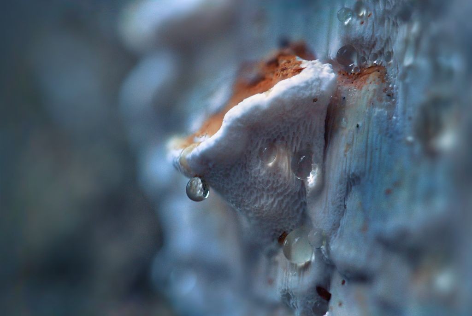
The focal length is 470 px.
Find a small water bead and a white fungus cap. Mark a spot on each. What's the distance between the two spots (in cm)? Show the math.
Small water bead: at (297, 246), depth ≈ 4.1 cm
White fungus cap: at (253, 131), depth ≈ 3.7 cm
Difference in the image plane ≈ 1.1 cm
Depth difference = 4.1 − 3.7 = 0.4 cm
Distance = √(difference in the image plane² + depth difference²) = √(1.1² + 0.4²) = 1.2 cm
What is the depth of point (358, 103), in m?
0.04
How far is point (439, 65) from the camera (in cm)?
2.8
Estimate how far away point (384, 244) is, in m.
0.03
